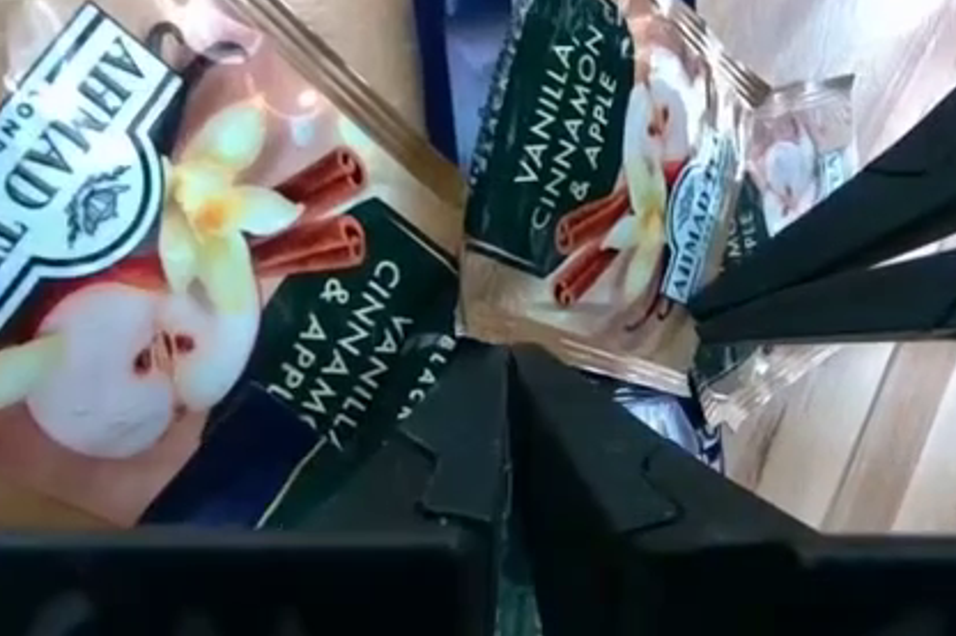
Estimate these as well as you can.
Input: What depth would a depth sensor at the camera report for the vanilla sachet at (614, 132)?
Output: 4.4 inches
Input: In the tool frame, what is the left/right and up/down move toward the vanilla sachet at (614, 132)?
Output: Right: 0.6 inches, up: 1.3 inches
